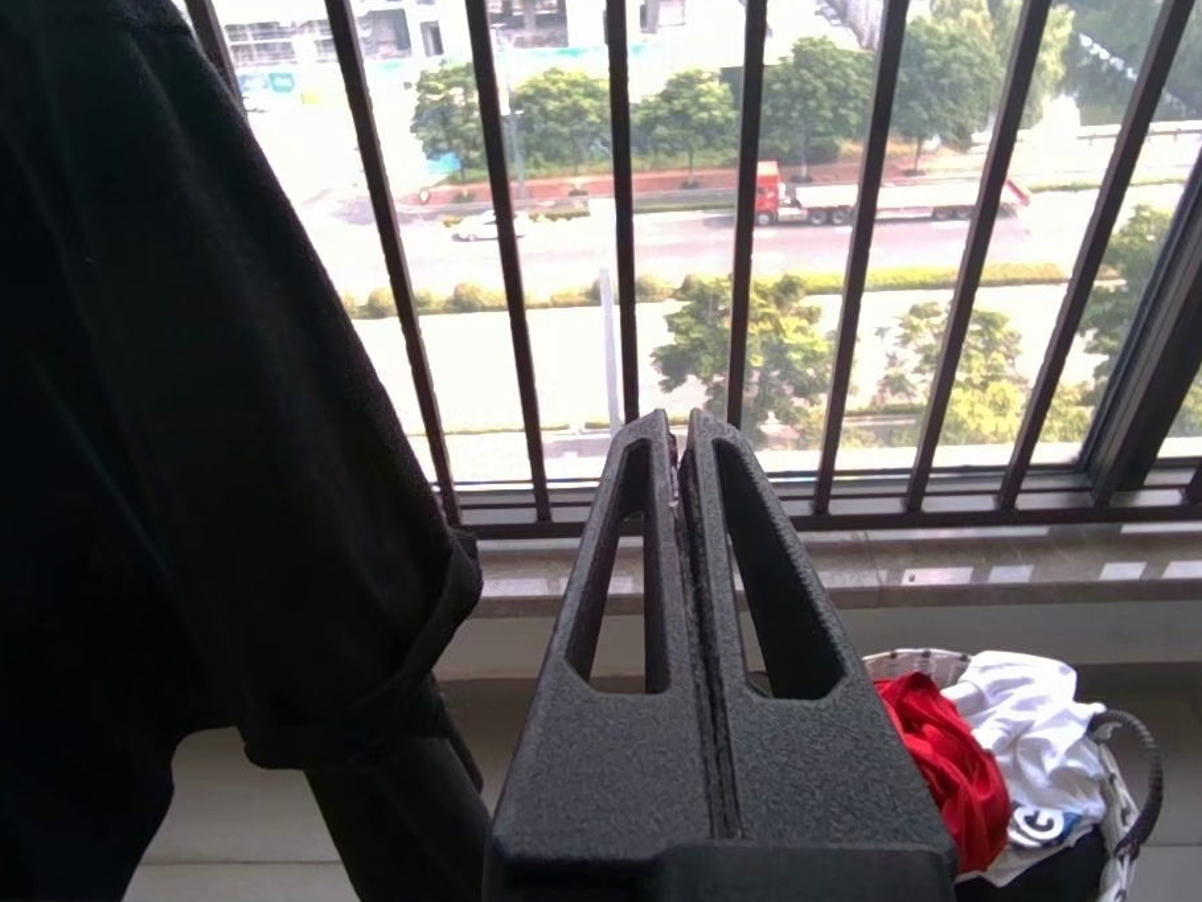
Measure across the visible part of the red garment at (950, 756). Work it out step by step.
True span ≈ 19.4 cm
Opposite edges: (912, 674), (996, 855)
Span in pixels = sqrt((996 - 912)^2 + (855 - 674)^2) = 200 px
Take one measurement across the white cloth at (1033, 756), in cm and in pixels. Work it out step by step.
True span ≈ 20.7 cm
Opposite edges: (1012, 652), (1054, 852)
Span in pixels = sqrt((1054 - 1012)^2 + (852 - 652)^2) = 204 px
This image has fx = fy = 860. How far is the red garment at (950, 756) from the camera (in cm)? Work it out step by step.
Depth = focal length * true span / span in pixels = 860 * 19.4 / 200 = 83.4 cm
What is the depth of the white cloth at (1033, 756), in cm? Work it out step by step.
Depth = focal length * true span / span in pixels = 860 * 20.7 / 204 = 87.3 cm
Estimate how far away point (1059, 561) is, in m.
1.137
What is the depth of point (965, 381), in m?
1.065
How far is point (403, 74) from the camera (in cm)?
80.4
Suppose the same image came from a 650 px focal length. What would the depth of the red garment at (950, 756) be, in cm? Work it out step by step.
Depth = focal length * true span / span in pixels = 650 * 19.4 / 200 = 63.0 cm
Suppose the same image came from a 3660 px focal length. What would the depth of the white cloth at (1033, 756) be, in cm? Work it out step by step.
Depth = focal length * true span / span in pixels = 3660 * 20.7 / 204 = 371.4 cm
